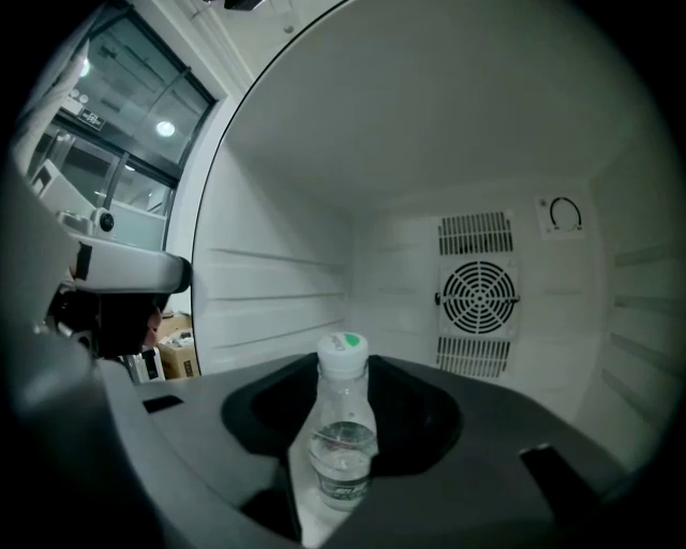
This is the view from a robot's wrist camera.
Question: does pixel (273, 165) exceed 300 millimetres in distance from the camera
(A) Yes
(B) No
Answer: (B) No

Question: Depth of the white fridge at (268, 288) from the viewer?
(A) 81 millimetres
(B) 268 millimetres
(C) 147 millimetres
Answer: (C) 147 millimetres

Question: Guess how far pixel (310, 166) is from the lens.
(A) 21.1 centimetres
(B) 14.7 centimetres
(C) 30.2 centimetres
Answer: (B) 14.7 centimetres

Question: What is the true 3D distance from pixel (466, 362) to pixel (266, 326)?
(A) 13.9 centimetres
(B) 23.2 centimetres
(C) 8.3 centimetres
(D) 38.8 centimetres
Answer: (B) 23.2 centimetres

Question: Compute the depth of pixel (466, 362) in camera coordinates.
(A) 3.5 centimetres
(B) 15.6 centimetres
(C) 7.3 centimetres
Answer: (B) 15.6 centimetres

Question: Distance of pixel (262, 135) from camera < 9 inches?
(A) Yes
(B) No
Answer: (A) Yes

